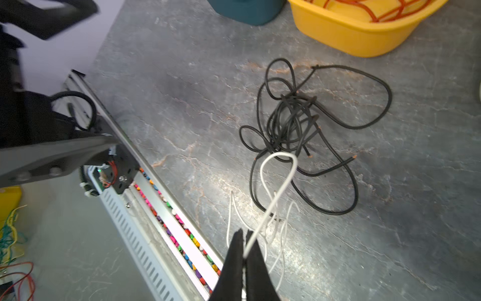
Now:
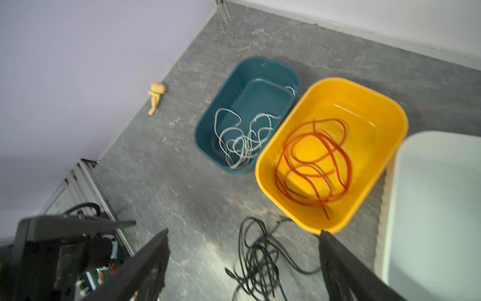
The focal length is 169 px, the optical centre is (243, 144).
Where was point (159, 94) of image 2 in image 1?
out of view
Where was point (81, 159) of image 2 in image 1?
[72, 71]
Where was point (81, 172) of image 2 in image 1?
[73, 83]
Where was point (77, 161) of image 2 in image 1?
[68, 73]
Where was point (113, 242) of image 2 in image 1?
[111, 139]
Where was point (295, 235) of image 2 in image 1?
[339, 85]
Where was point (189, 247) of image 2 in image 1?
[195, 130]
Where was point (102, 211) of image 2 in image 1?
[98, 114]
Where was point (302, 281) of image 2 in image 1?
[350, 138]
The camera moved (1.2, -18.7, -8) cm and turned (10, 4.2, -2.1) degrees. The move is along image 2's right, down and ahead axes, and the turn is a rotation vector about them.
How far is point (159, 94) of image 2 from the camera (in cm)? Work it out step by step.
Same point in image 1: out of view, so can't triangulate
Depth: about 53.9 cm
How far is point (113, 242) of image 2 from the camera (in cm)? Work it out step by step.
Same point in image 1: (111, 139)
Lens distortion: small, but non-square pixels can throw off triangulation
Depth: about 41.4 cm
